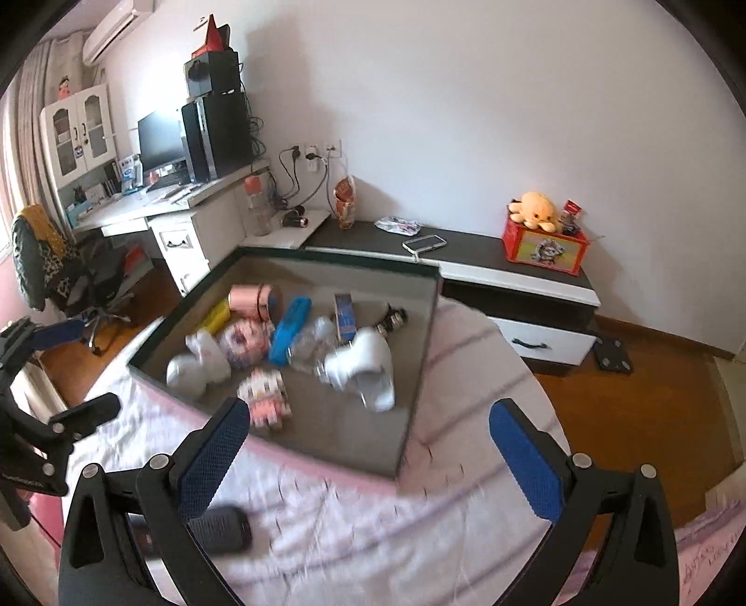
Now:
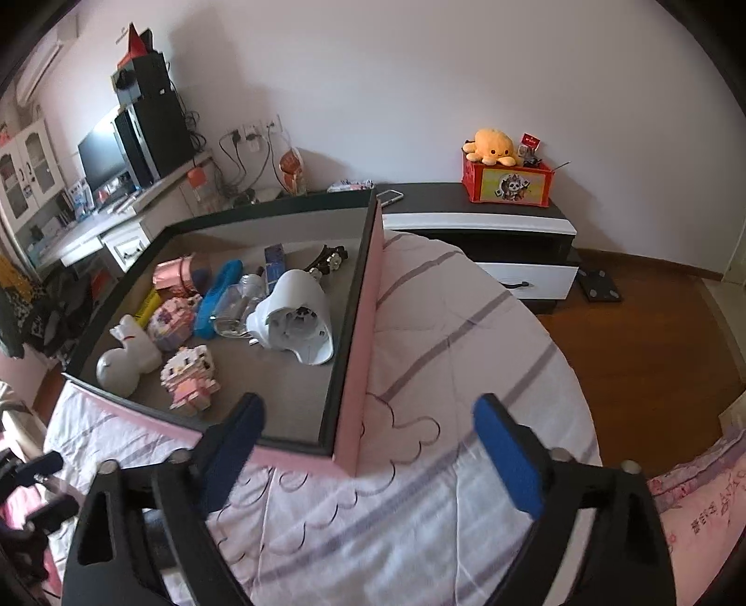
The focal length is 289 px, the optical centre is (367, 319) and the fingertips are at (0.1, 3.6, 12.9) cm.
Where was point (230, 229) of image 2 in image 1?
[302, 266]
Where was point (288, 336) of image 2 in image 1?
[357, 383]
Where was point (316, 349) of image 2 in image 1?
[380, 398]
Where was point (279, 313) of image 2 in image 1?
[363, 370]
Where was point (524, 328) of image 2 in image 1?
[534, 403]
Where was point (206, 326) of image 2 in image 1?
[280, 357]
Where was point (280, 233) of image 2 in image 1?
[348, 281]
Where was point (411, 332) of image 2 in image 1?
[450, 394]
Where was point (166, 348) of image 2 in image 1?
[236, 366]
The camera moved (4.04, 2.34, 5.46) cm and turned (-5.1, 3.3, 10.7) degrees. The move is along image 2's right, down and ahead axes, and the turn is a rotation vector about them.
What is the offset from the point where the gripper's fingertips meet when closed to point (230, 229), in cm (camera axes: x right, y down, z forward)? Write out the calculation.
Match in image 1: (302, 266)
Lens distortion: too large to triangulate
Depth ≈ 29.5 cm
Right of the camera ≈ -15.8 cm
Down from the camera ≈ -10.5 cm
From the fingertips = (right, down, depth) - fingertips = (-15.8, -10.5, 29.5) - (0.1, 3.6, 12.9) = (-15.9, -14.1, 16.6) cm
Is that point where the fingertips would close? no
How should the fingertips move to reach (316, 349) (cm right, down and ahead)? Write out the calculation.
Match in image 1: (380, 398)
Lens distortion: small
With the camera's turn undone = (380, 398) rotated by (5.1, -3.3, -10.7) degrees = (375, 369)
Shift in x = 375 - 316 = 59 px
Pixels from centre = 375 - 367 = 8 px
Depth = (focal length · move right - pixels from centre · move ahead) / shift = (289 · 4.04 - 8 · 5.46) / 59 = (1167.56 - 43.68) / 59 = 1123.88 / 59 = 19.0 cm
Right of the camera = (x - centre x) · depth / focal length = (316 - 367) · 19.0 / 289 = -3.4 cm
Down from the camera = (y - centre y) · depth / focal length = (349 - 319) · 19.0 / 289 = 2.0 cm
From the fingertips = (right, down, depth) - fingertips = (-3.4, 2.0, 19.0) - (0.1, 3.6, 12.9) = (-3.5, -1.6, 6.1) cm
Is that point where the fingertips would close? no
